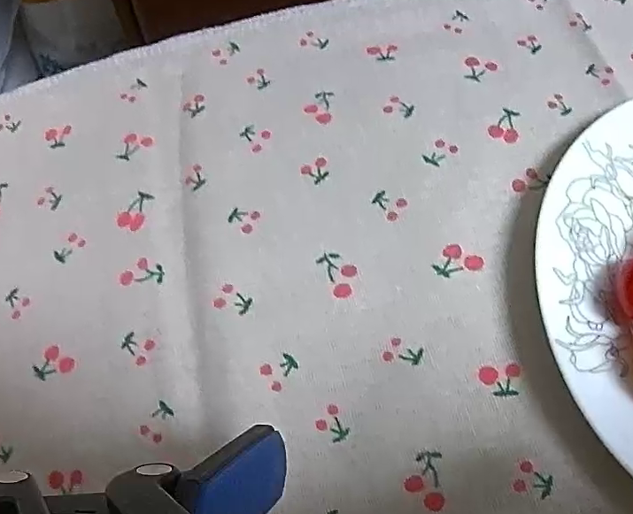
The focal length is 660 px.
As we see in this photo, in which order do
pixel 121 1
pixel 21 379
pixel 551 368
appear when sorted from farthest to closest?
pixel 121 1
pixel 21 379
pixel 551 368

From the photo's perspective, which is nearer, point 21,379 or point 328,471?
point 328,471

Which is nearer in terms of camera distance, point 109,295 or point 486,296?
point 486,296

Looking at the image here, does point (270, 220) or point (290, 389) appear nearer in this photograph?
point (290, 389)

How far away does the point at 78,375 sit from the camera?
22.8 cm

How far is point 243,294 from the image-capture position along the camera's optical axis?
234 mm

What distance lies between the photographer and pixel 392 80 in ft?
0.92

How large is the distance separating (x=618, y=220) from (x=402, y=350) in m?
0.09

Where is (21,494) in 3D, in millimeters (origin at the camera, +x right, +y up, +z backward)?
(-48, -35, -91)

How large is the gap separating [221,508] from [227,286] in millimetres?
128

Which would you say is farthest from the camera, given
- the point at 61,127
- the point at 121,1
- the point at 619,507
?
the point at 121,1

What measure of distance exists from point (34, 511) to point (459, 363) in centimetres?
15.3

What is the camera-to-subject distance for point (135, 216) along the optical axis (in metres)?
0.26

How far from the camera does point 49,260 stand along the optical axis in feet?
0.84

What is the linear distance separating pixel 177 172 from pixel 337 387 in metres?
0.11

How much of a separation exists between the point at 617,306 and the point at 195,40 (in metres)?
0.23

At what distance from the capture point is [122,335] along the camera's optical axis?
0.765ft

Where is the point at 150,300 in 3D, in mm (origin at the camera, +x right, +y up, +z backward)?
(-62, -15, -239)

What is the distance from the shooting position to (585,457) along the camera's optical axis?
186mm

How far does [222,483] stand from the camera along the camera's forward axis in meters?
0.12

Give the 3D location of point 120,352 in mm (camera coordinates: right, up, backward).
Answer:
(-71, -33, -230)

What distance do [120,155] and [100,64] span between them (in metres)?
0.07

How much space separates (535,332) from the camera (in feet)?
0.69
